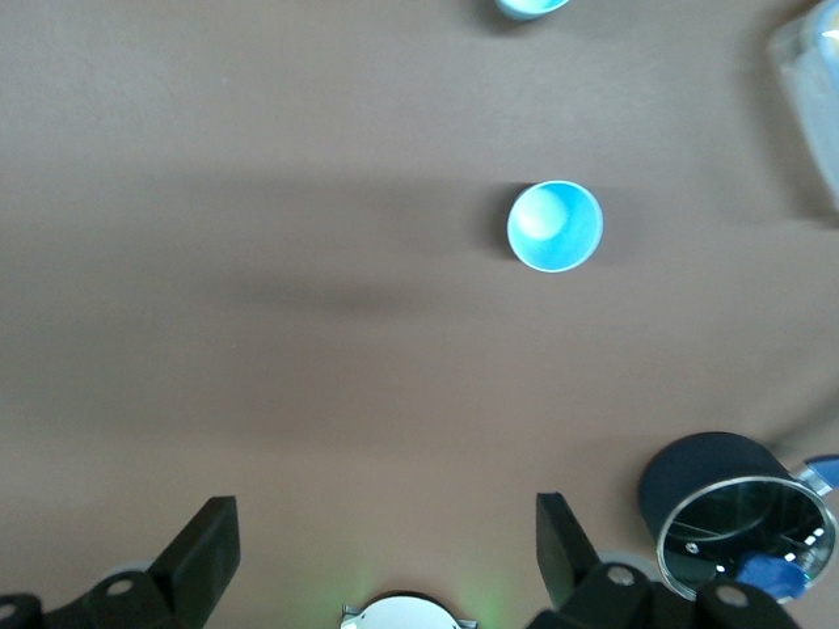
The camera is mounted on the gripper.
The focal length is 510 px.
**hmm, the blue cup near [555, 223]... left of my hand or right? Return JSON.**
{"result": "right"}

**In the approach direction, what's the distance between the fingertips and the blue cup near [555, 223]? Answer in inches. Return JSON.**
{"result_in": 13.2}

